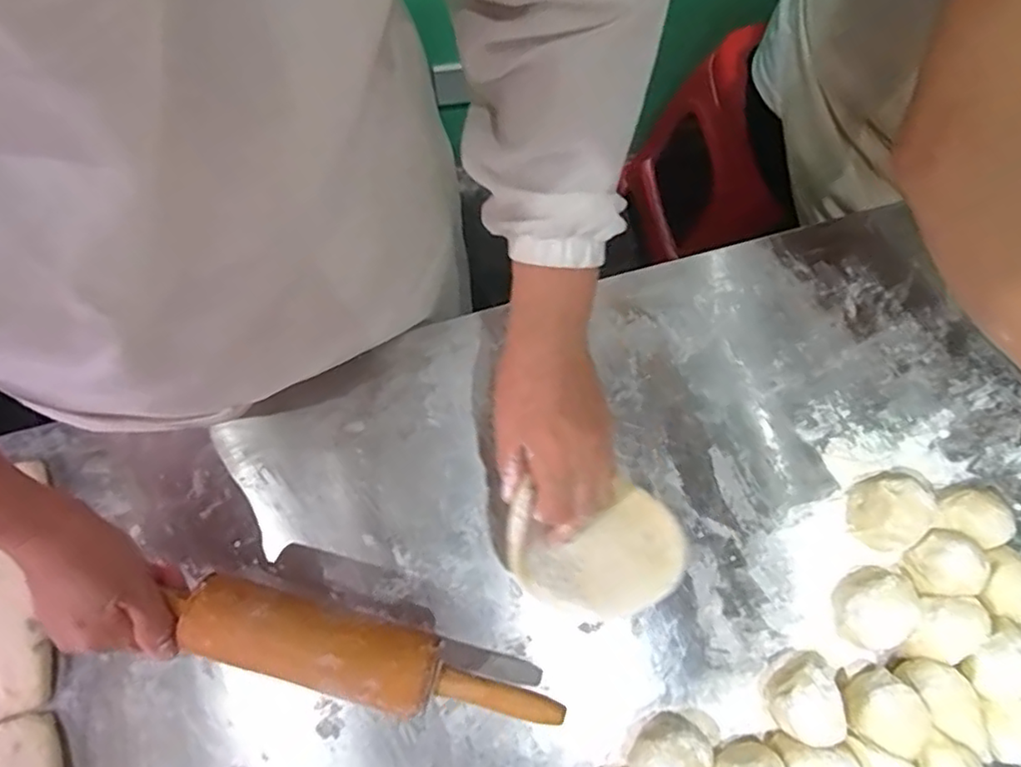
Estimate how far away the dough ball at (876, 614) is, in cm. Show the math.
Edges: (833, 609), (920, 609)
True size ≈ 6.6 cm
Size in pixels = 920 - 833 = 87 px
Focal length ≈ 640 px
Depth = focal length * true size / size in pixels = 640 * 6.6 / 87 = 48.6 cm
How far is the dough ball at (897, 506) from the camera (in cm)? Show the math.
Edges: (845, 511), (937, 511)
True size ≈ 7.3 cm
Size in pixels = 937 - 845 = 92 px
Depth = focal length * true size / size in pixels = 640 * 7.3 / 92 = 50.8 cm
